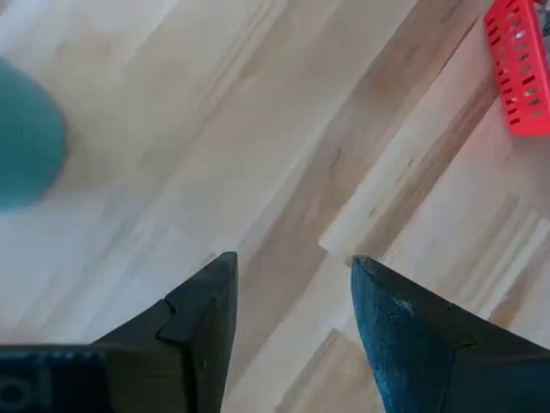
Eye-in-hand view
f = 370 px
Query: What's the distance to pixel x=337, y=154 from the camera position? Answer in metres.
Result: Roughly 0.263 metres.
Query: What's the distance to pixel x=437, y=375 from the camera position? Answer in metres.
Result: Roughly 0.064 metres.
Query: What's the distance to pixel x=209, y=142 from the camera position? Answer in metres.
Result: Roughly 0.256 metres.
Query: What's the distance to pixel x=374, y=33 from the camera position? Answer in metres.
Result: Roughly 0.268 metres.
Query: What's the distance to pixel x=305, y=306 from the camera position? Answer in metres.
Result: Roughly 0.258 metres.
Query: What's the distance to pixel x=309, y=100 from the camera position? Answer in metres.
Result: Roughly 0.263 metres.
